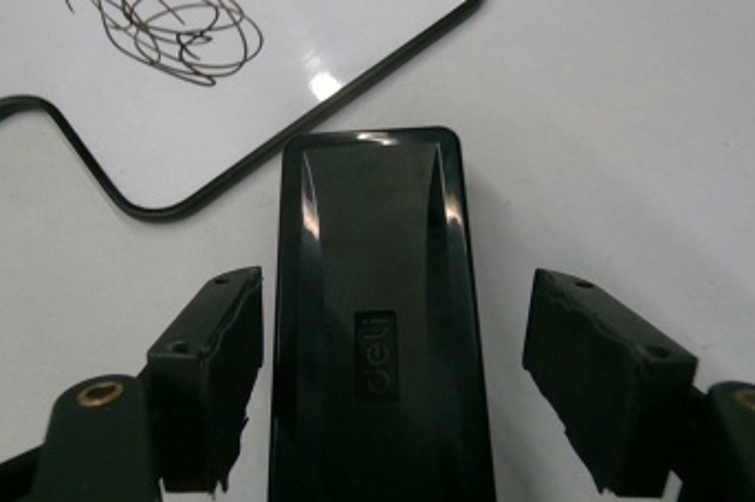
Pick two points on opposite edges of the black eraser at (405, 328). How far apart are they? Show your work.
Actual size ≈ 3.9 cm
Edge pixels: (278, 328), (476, 328)
Apparent size = 476 - 278 = 198 px
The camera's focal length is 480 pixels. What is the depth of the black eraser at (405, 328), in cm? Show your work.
Depth = focal length × actual size / apparent size = 480 × 3.9 / 198 = 9.5 cm
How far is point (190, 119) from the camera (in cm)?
16.5
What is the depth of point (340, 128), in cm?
16.4
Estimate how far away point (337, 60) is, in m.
0.169
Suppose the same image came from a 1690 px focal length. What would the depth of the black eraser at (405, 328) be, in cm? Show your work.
Depth = focal length × actual size / apparent size = 1690 × 3.9 / 198 = 33.3 cm
